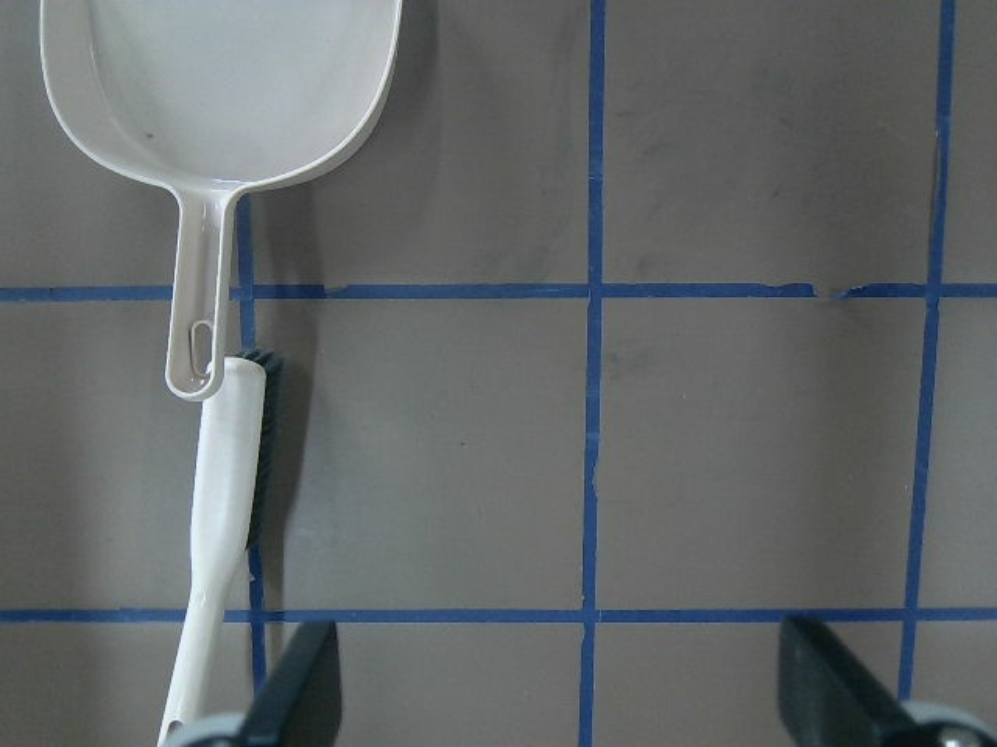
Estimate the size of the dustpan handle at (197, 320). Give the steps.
Real size ~ 12.4 cm
Edges: (192, 400), (206, 195)
Size in the image = sqrt((206 - 192)**2 + (400 - 195)**2) = 205 px
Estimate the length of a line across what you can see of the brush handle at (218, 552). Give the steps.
Real size ~ 3.6 cm
Edges: (190, 549), (244, 556)
Size in the image = sqrt((244 - 190)**2 + (556 - 549)**2) = 54 px
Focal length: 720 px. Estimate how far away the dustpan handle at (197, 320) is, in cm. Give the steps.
Depth = focal length * real size / size in the image = 720 * 12.4 / 205 = 43.6 cm
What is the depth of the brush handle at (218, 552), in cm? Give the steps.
Depth = focal length * real size / size in the image = 720 * 3.6 / 54 = 48.0 cm
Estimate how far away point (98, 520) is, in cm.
52.3
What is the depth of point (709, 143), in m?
0.491
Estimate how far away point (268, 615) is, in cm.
53.0
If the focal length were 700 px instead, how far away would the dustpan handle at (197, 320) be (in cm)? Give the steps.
Depth = focal length * real size / size in the image = 700 * 12.4 / 205 = 42.3 cm
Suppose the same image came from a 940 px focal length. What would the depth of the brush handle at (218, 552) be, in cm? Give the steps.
Depth = focal length * real size / size in the image = 940 * 3.6 / 54 = 62.7 cm
